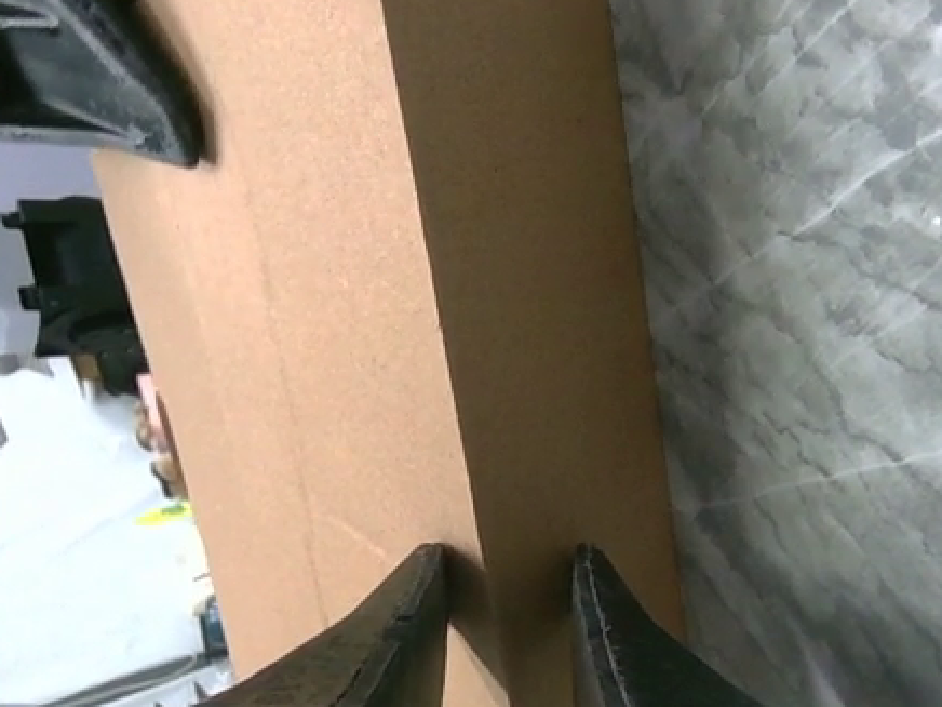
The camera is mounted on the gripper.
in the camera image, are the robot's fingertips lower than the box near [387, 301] yes
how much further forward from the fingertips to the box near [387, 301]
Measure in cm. 2.0 cm
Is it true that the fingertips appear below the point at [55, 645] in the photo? no
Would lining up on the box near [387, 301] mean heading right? no
